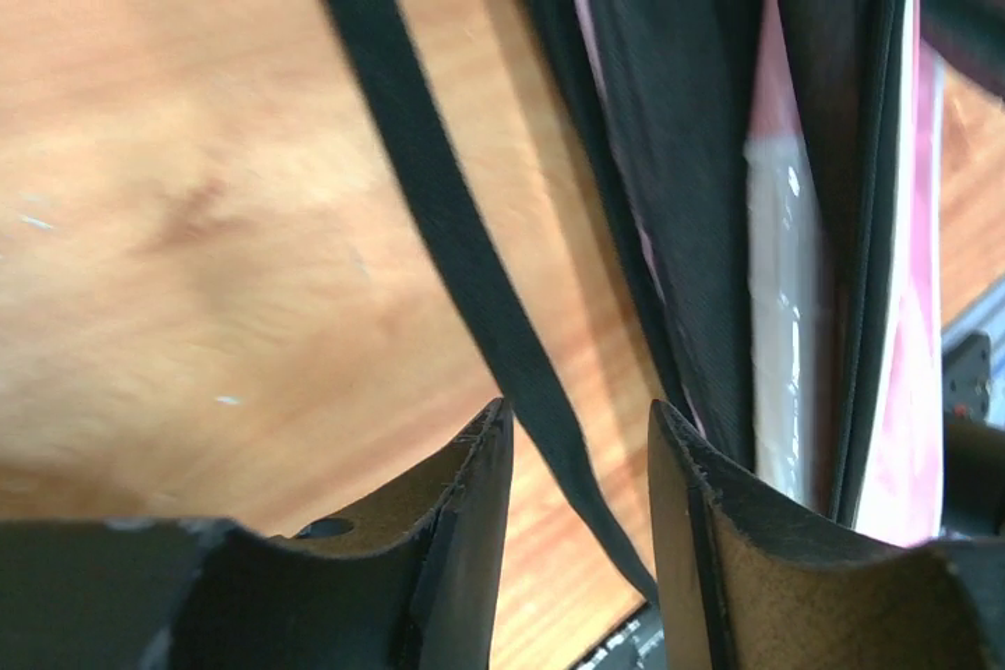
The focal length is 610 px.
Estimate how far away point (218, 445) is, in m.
0.148
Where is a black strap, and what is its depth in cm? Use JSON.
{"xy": [371, 28], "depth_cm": 14.8}
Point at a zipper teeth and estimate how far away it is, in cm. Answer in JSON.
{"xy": [847, 485], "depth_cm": 21.1}
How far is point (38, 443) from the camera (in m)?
0.128
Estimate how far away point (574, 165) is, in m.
0.191
